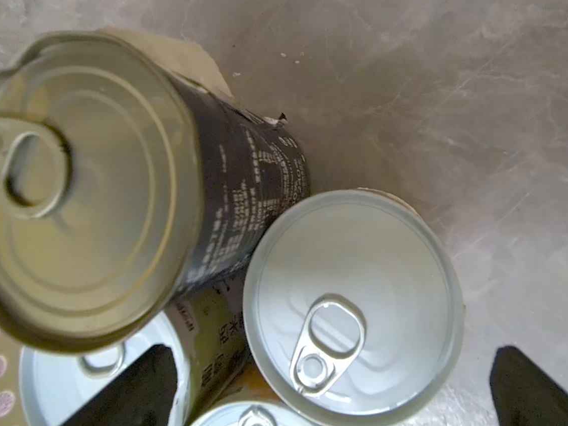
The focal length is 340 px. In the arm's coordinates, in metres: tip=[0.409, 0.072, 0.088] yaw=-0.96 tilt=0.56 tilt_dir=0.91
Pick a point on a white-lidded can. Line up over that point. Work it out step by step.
White-lidded can: at (354, 311)
Where the gripper would land: (341, 332)
Error right in the picture ~ 0.004 m
Error up in the picture ~ 0.008 m
Picture right, in the arm's axes = (cos(yaw), sin(yaw)) = (cos(-0.96), sin(-0.96)) = (0.574, -0.819)
Picture up, in the arm's axes = (-sin(yaw), cos(yaw)) = (0.819, 0.574)
Move = error right * picture right + error up * picture up = 0.004 * (0.574, -0.819) + 0.008 * (0.819, 0.574) = (0.009, 0.001) m
New position = tip + move = (0.409, 0.072) + (0.009, 0.001) = (0.418, 0.073) m
Length of the move = sqrt(0.009**2 + 0.001**2) = 0.009 m
Lined up to begin with (within 0.02 m)? 0.009 < 0.02, so yes
